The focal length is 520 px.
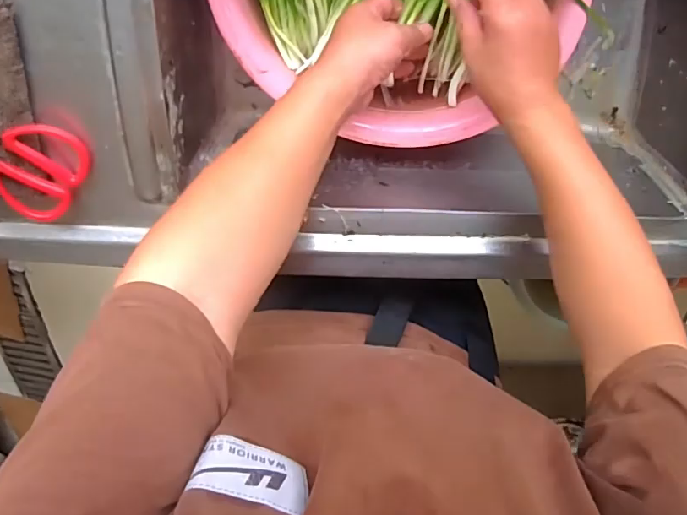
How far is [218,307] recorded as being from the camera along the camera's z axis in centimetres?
31.8

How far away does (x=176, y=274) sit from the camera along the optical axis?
29.8 centimetres

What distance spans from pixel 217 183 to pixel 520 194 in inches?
11.21

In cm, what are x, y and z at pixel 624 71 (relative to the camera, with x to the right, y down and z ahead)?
(35.1, -22.0, 54.6)

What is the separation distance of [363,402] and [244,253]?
0.12 m

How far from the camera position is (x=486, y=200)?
456 millimetres

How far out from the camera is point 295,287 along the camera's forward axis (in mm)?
602

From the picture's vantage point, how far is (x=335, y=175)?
19.69 inches

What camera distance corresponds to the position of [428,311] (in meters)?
0.58

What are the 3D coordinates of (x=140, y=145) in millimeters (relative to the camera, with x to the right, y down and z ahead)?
(-164, -90, 395)

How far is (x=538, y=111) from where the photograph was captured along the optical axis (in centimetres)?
36.1

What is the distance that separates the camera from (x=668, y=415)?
0.26 meters

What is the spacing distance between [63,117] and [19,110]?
0.132 feet

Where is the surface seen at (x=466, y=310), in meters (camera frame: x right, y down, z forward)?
(0.150, 0.065, 0.624)

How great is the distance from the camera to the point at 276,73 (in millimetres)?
453
